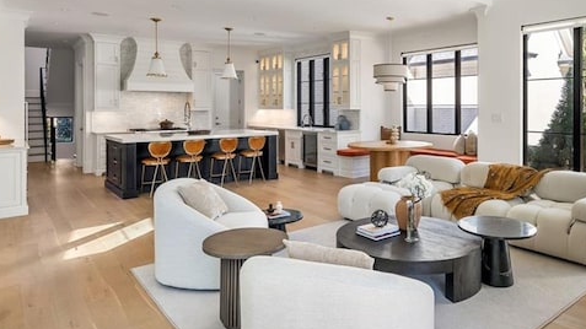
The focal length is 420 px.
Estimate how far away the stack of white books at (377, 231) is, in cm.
336.5
